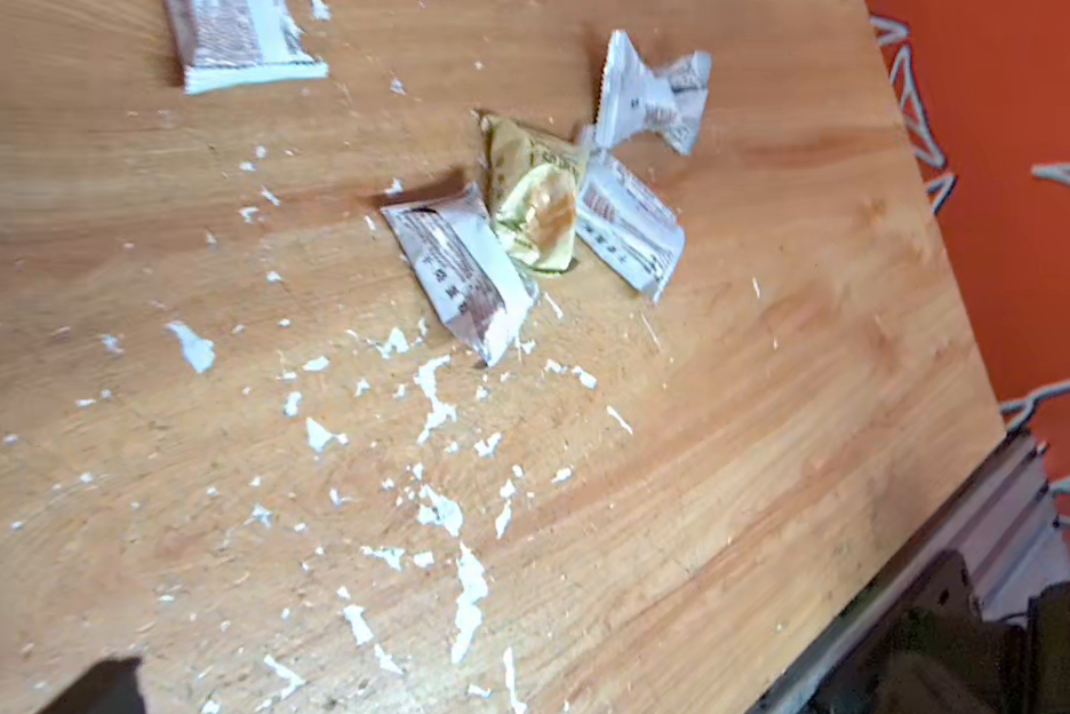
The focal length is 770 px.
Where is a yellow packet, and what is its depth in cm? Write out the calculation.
Location: (540, 168)
Edges: (516, 261), (535, 129)
Size in pixels = sqrt((535 - 516)^2 + (261 - 129)^2) = 133 px
Actual size ≈ 5.6 cm
Depth = focal length * actual size / size in pixels = 770 * 5.6 / 133 = 32.4 cm
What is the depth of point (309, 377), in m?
0.280
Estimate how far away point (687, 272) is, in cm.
43.4
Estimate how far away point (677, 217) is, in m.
0.440
